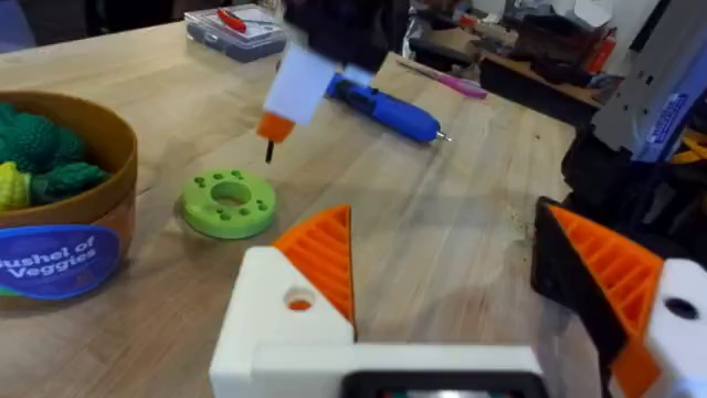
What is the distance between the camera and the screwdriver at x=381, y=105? 616 millimetres
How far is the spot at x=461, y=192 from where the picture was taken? 542 millimetres
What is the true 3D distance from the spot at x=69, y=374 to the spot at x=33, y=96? 201 millimetres
